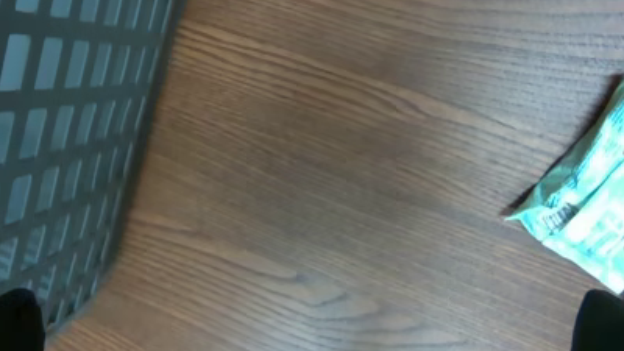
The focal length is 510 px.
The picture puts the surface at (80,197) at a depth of 334 mm.
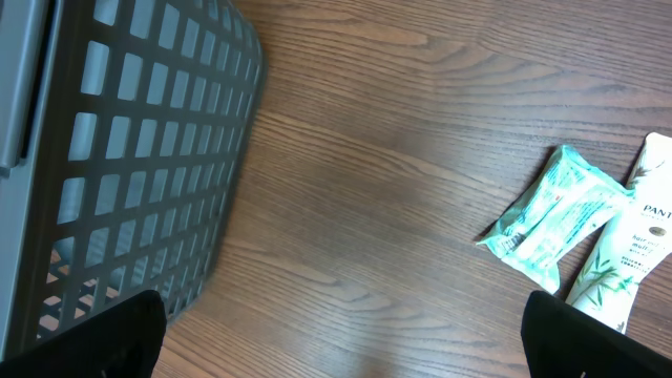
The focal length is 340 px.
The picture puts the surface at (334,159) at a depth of 387 mm.
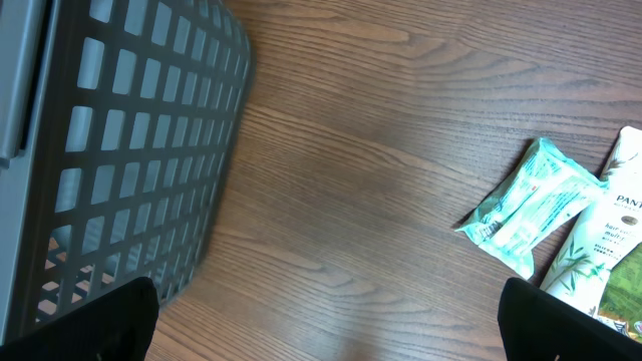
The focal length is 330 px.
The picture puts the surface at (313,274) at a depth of 405 mm.
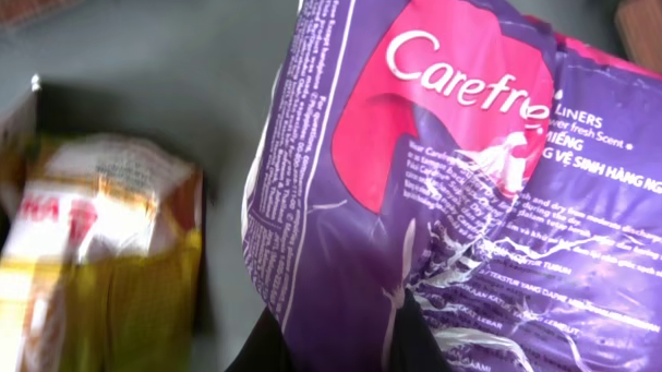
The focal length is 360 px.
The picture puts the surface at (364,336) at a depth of 60 mm.
